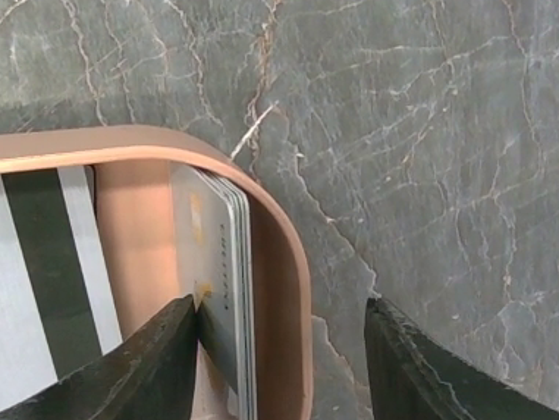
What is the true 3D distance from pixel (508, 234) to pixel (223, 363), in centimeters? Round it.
12

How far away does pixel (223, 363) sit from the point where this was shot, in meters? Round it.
0.13

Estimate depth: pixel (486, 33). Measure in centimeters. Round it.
19

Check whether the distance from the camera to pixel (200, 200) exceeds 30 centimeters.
no

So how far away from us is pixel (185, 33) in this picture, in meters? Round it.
0.17

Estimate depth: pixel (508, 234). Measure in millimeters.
211

